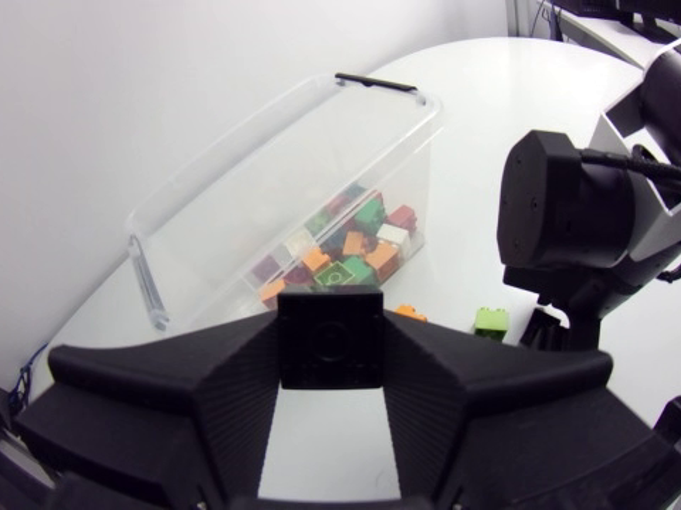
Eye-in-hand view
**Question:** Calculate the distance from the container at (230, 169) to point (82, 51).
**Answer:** About 0.364 m

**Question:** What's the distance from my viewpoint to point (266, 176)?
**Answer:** About 0.353 m

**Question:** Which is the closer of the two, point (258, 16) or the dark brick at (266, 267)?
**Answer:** The dark brick at (266, 267)

